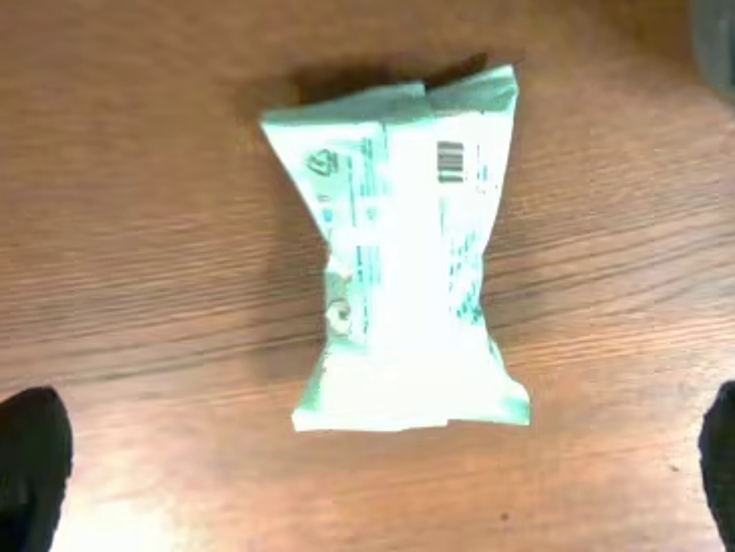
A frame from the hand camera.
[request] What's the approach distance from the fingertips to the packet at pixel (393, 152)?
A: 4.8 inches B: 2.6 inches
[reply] A
